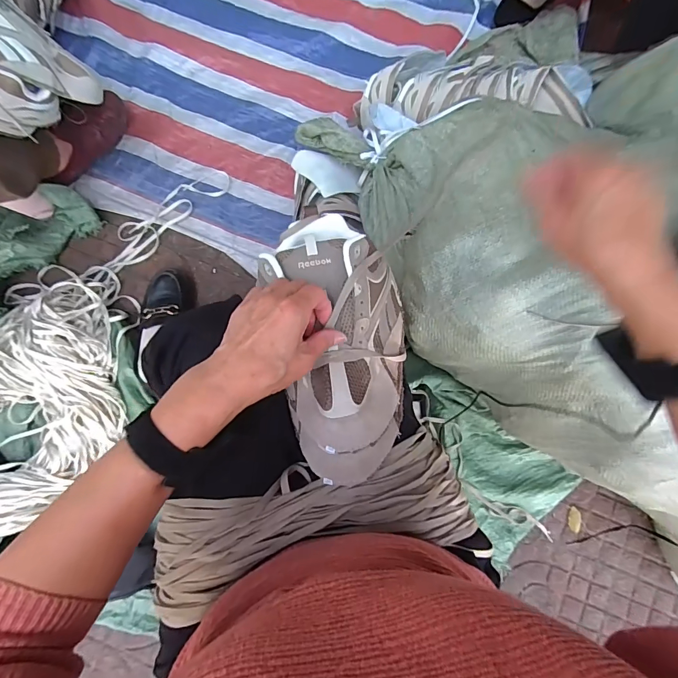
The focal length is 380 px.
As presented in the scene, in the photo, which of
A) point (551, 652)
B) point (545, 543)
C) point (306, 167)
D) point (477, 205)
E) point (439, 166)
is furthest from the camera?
point (545, 543)

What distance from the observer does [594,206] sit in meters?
0.27

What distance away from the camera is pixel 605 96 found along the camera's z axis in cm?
77.1

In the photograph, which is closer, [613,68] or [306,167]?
[306,167]

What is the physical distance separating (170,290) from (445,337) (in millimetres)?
552

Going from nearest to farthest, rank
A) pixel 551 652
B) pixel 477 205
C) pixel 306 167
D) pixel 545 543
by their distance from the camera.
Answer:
1. pixel 551 652
2. pixel 477 205
3. pixel 306 167
4. pixel 545 543

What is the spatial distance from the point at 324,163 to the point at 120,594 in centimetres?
81.7

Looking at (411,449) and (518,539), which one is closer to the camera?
(411,449)

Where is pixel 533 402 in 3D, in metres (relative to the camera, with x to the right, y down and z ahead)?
(0.287, 0.093, 0.568)

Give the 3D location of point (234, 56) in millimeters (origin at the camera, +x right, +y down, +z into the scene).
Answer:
(-239, -645, 880)

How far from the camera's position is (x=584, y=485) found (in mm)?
776

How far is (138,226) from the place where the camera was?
823 millimetres

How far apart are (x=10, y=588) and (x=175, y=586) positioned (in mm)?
166

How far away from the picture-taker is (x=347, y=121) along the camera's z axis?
817mm

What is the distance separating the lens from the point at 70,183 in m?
0.81

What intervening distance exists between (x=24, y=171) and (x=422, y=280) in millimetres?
725

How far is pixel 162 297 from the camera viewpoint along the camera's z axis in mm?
771

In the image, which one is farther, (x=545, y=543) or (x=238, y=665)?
(x=545, y=543)

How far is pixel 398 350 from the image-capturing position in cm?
41.8

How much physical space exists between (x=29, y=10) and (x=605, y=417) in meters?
1.25

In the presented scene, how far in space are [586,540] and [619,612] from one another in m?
0.14

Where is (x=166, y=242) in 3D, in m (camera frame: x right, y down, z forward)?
(-0.371, -0.208, 0.829)

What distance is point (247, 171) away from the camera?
83.7cm
